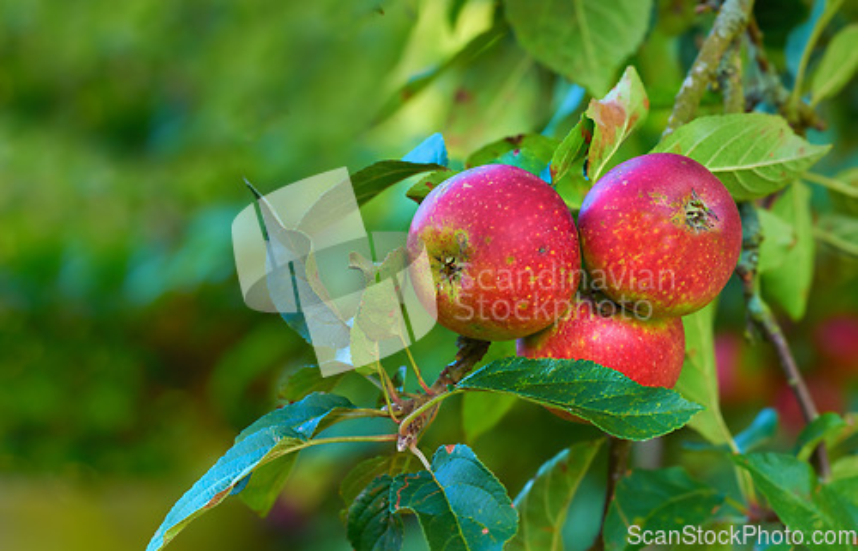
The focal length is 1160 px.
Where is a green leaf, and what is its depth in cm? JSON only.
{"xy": [587, 393], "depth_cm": 42.7}
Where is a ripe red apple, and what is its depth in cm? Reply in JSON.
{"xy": [496, 253], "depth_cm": 45.1}
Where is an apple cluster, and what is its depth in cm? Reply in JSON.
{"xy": [580, 263], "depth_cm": 48.2}
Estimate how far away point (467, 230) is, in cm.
45.2
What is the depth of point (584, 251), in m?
0.480
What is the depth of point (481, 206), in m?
0.454
